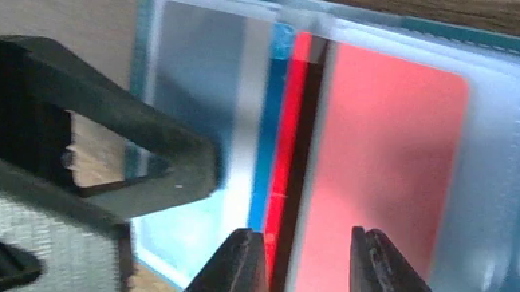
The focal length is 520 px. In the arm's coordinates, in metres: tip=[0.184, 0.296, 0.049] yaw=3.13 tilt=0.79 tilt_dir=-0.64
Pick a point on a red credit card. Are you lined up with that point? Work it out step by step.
Red credit card: at (389, 154)
Spot straight below the gripper: (372, 232)
Offset right in the image ~ 0.004 m
Offset up in the image ~ 0.017 m
Image right, in the arm's axes = (cos(yaw), sin(yaw)) = (cos(3.13), sin(3.13)) = (-1.000, 0.012)
Image up, in the arm's axes = (-sin(yaw), cos(yaw)) = (-0.012, -1.000)
Move = offset right * image right + offset up * image up = 0.004 * (-1.000, 0.012) + 0.017 * (-0.012, -1.000) = (-0.004, -0.017) m
Goal = tip + move = (0.184, 0.296) + (-0.004, -0.017) = (0.180, 0.279) m
Distance to move = sqrt((-0.004)**2 + (-0.017)**2) = 0.017 m
Lined up (within 0.02 m)? 0.017 < 0.02, so yes
